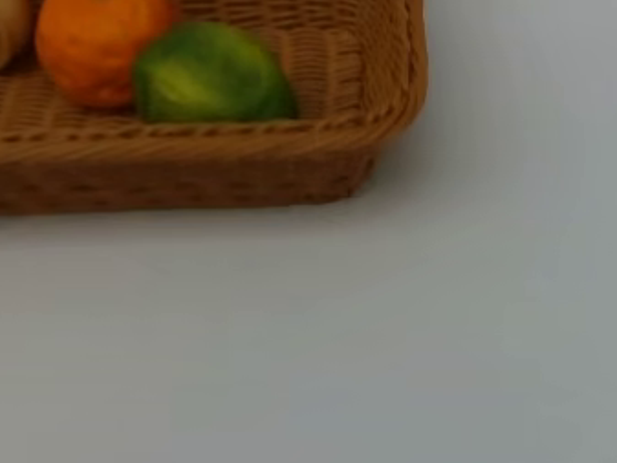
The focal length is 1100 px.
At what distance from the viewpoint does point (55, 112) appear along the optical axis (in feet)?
1.997

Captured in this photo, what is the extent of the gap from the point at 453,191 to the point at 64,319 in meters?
0.195

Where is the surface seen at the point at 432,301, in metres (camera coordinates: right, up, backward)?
(0.056, -0.031, -0.497)

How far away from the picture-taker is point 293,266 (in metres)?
0.522

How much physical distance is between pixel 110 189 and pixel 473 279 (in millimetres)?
176

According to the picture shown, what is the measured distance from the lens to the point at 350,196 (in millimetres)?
551

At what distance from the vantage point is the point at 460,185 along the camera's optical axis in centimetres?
55.0

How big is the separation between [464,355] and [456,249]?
0.213 ft

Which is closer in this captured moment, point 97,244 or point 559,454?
point 559,454

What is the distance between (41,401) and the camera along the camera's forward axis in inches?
18.84

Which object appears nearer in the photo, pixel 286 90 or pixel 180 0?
pixel 286 90

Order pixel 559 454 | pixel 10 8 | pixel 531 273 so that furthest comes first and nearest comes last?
pixel 10 8 → pixel 531 273 → pixel 559 454

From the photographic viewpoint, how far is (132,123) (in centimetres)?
58.4

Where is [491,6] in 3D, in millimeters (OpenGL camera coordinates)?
(109, 134, -660)

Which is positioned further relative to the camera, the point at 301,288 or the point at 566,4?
the point at 566,4

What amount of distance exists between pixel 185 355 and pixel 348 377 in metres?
0.073

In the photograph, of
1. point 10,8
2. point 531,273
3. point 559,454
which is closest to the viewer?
point 559,454

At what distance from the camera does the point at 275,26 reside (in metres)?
0.647

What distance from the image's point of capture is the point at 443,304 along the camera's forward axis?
494 mm

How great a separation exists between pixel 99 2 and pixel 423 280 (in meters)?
0.218

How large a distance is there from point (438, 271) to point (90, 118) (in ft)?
0.688

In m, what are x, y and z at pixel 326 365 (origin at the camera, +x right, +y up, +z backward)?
(0.008, -0.058, -0.476)

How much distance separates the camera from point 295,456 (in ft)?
1.456
